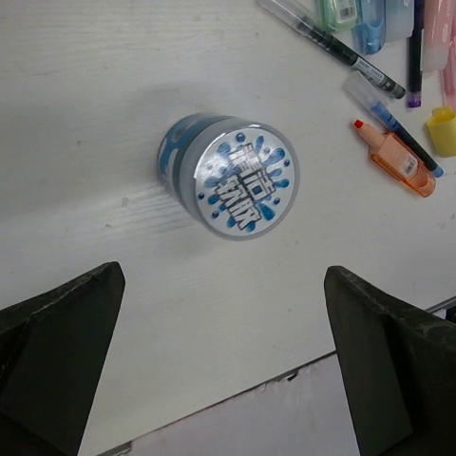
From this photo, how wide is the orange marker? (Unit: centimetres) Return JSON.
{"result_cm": 2.5}
